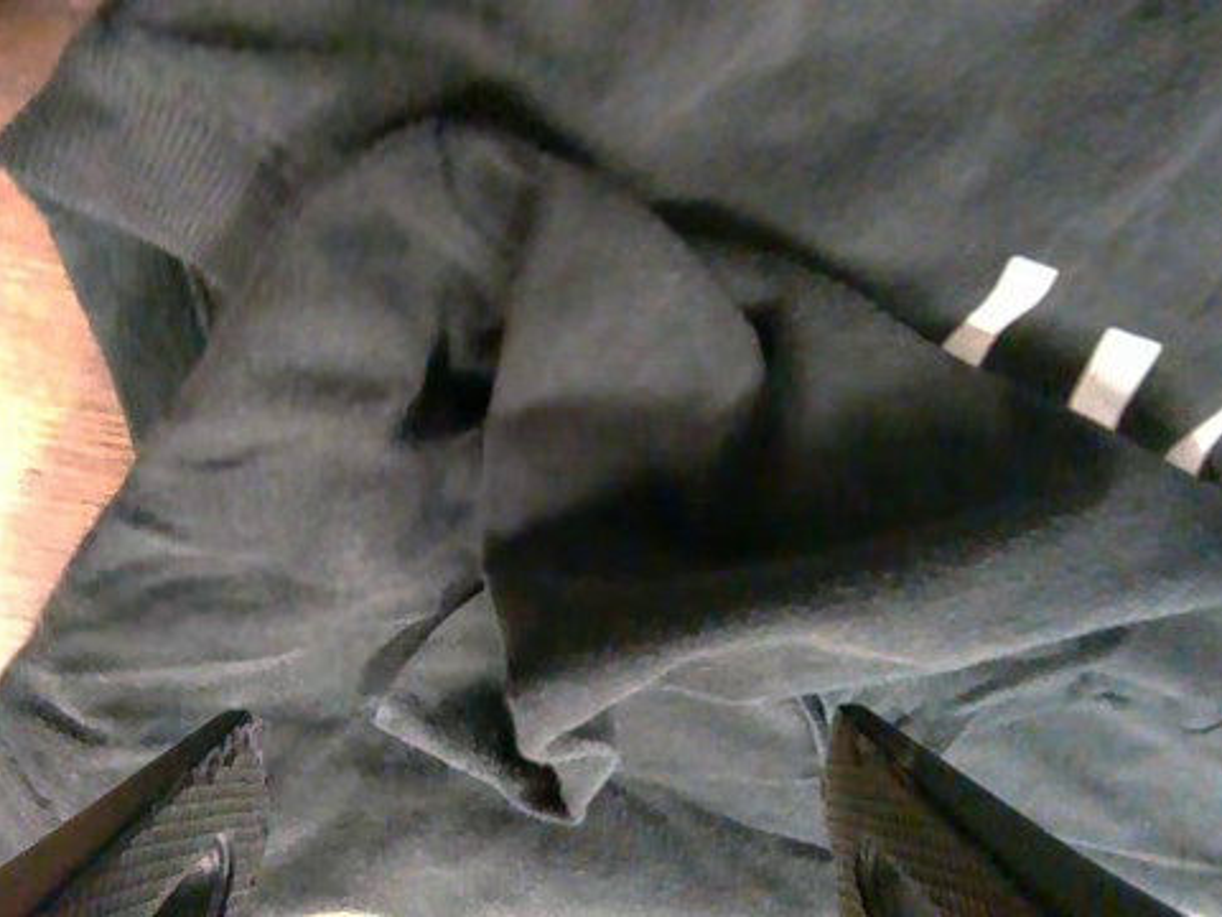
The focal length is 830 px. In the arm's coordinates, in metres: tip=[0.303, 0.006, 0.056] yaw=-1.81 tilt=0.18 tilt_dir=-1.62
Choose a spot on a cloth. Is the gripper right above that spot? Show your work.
Cloth: pixel (459, 564)
Going straight down, the gripper lands at: (491, 539)
Error right in the image ~ -0.006 m
Error up in the image ~ -0.006 m
Image right, in the arm's axes = (cos(yaw), sin(yaw)) = (cos(-1.81), sin(-1.81)) = (-0.237, -0.972)
Image up, in the arm's axes = (-sin(yaw), cos(yaw)) = (0.972, -0.237)
Move = error right * image right + error up * image up = -0.006 * (-0.237, -0.972) + (-0.006) * (0.972, -0.237) = (-0.004, 0.007) m
Goal = tip + move = (0.303, 0.006) + (-0.004, 0.007) = (0.299, 0.013) m
Distance to move = sqrt((-0.004)**2 + 0.007**2) = 0.008 m
Lined up (within 0.02 m)? 0.008 < 0.02, so yes
